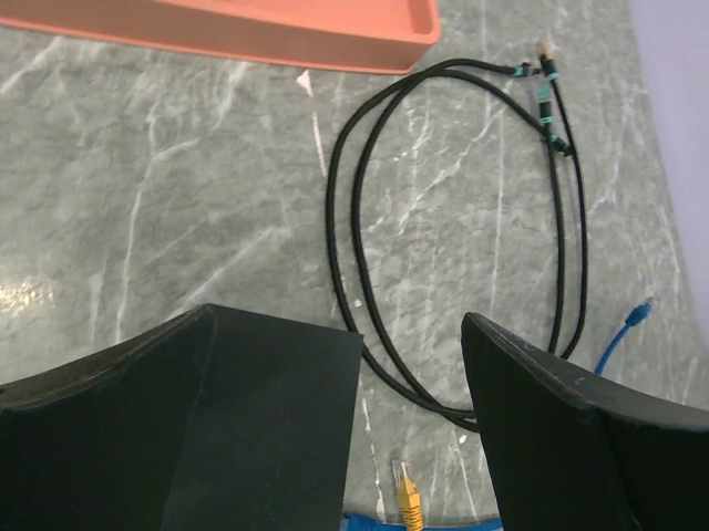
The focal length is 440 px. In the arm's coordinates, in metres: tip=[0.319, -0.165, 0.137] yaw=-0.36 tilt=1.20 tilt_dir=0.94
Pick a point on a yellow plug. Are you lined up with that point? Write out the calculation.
Yellow plug: pixel (410, 498)
Going straight down, the gripper lands at: (239, 335)
Offset right in the picture ~ 0.133 m
Offset up in the picture ~ -0.102 m
Picture right, in the arm's axes = (cos(yaw), sin(yaw)) = (cos(-0.36), sin(-0.36)) = (0.936, -0.352)
Picture up, in the arm's axes = (-sin(yaw), cos(yaw)) = (0.352, 0.936)
Move = offset right * picture right + offset up * picture up = 0.133 * (0.936, -0.352) + (-0.102) * (0.352, 0.936) = (0.089, -0.142) m
Goal = tip + move = (0.319, -0.165) + (0.089, -0.142) = (0.408, -0.307) m
Length of the move = sqrt(0.089**2 + (-0.142)**2) = 0.168 m
Lined up (within 0.02 m)? 0.168 >= 0.02, so no
